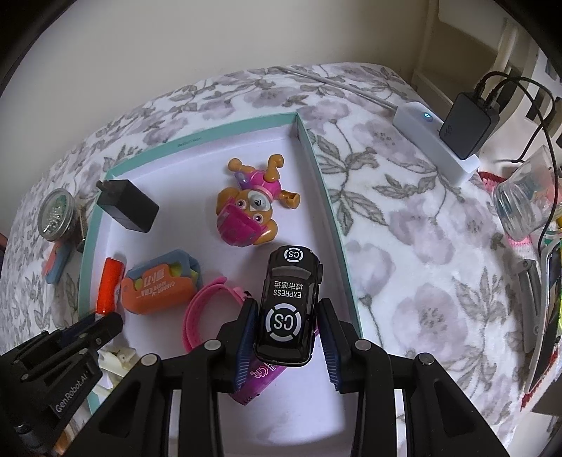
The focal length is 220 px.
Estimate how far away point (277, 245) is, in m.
0.163
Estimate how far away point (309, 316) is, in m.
0.105
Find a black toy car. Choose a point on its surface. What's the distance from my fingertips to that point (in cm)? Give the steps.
Where the fingertips would meet: at (286, 307), depth ~ 12.9 cm
Black toy car: at (289, 297), depth ~ 10.7 cm
Forward = object depth - fingertip depth = 10.7 - 12.9 = -2.2 cm
Right of the fingertips ~ 0.1 cm
Down from the fingertips ~ -1.1 cm
Straight-line distance = sqrt(forward**2 + right**2 + down**2) = sqrt((-2.2)**2 + 0.1**2 + (-1.1)**2) = 2.5 cm
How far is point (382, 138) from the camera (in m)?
0.203
